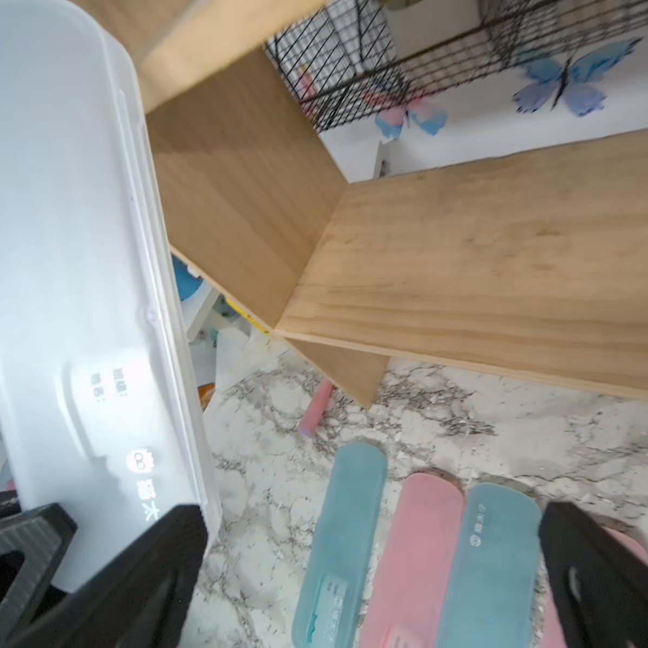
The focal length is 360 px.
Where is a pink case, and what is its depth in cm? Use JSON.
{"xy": [411, 579], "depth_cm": 39.5}
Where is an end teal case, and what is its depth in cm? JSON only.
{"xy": [343, 538], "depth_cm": 45.2}
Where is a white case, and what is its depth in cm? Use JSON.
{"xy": [22, 79], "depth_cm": 13.1}
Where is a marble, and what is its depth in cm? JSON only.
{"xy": [627, 457], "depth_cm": 35.6}
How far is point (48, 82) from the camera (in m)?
0.13
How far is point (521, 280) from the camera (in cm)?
26.9
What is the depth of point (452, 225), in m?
0.33
